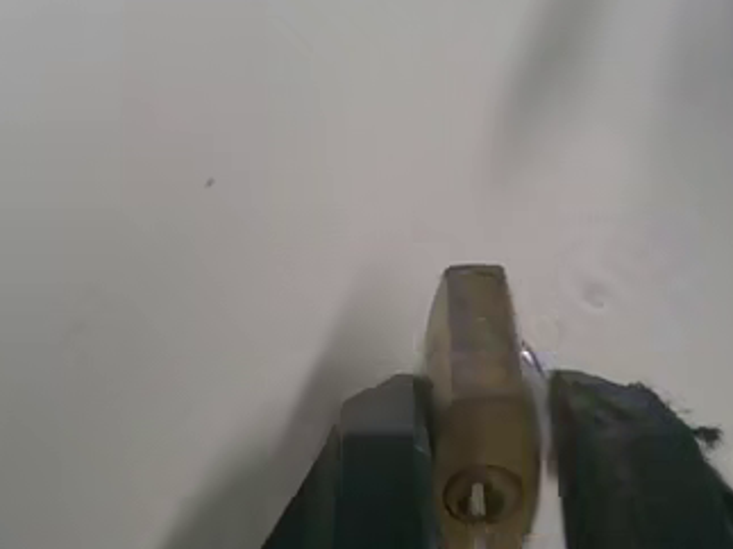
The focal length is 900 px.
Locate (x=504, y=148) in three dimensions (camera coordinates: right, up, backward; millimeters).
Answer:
(25, 23, -162)

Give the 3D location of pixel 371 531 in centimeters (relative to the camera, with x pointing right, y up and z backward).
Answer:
(0.0, -2.0, -7.0)

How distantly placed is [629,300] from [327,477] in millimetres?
90

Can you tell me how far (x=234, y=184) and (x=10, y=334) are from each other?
1.57 inches

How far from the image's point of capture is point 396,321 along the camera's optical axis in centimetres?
12.7

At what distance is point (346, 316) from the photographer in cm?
12.4

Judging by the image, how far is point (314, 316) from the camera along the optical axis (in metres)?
0.12

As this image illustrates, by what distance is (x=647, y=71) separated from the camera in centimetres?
20.1

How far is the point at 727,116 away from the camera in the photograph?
20.4 centimetres

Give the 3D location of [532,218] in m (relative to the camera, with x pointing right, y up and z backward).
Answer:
(0.029, 0.009, -0.155)

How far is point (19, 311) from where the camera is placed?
0.10 metres

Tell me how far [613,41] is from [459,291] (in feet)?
0.39

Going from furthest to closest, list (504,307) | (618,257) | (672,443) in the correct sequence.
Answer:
1. (618,257)
2. (504,307)
3. (672,443)

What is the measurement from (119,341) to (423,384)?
37mm

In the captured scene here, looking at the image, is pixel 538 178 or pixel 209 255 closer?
pixel 209 255

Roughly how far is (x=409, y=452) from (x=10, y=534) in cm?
4.1

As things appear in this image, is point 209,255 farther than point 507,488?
Yes

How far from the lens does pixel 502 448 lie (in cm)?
8.9

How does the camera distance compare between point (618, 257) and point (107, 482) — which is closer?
point (107, 482)

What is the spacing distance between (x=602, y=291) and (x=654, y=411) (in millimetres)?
70

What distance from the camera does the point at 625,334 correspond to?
5.77 inches

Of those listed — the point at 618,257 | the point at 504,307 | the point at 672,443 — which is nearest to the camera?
the point at 672,443

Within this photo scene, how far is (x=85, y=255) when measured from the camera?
0.365 ft
